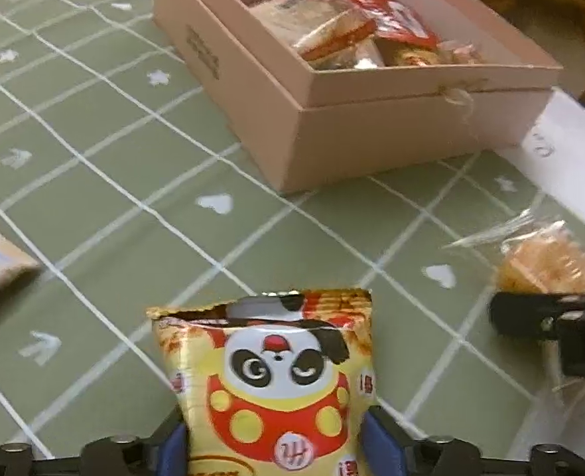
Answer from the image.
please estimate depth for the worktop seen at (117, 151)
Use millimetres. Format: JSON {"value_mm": 238}
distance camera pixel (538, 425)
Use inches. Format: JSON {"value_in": 7.4}
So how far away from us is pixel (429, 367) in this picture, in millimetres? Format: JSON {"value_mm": 197}
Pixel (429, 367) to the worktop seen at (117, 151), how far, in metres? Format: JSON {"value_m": 0.179}
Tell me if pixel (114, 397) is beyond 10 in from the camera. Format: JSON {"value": false}
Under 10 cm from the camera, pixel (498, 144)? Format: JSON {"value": false}
